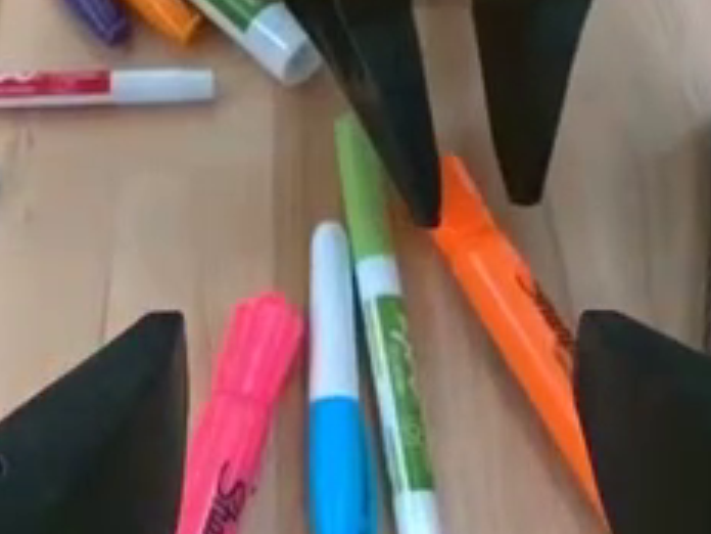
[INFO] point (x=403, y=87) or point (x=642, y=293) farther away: point (x=642, y=293)
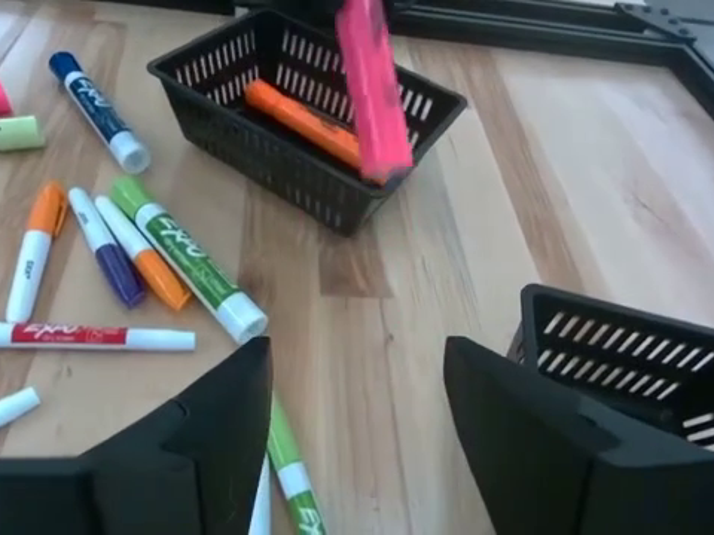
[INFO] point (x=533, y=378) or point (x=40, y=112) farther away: point (x=40, y=112)
